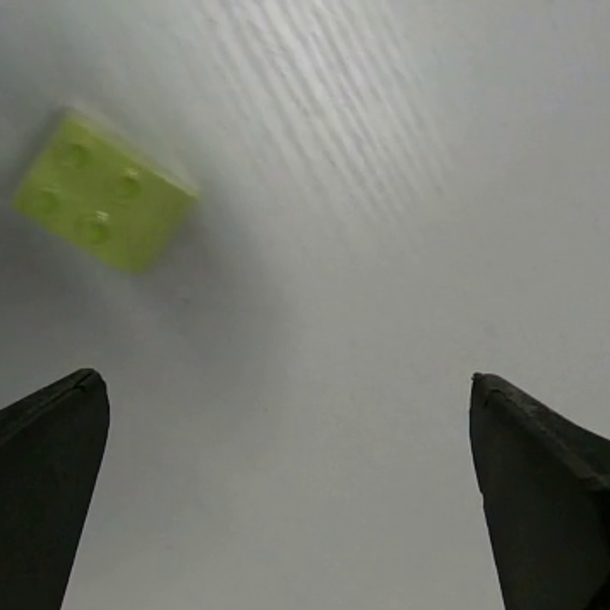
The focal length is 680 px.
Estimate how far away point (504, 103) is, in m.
0.237
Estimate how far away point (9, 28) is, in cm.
18.9
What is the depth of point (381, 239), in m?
0.246
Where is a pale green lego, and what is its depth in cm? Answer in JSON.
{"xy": [88, 189], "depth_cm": 19.1}
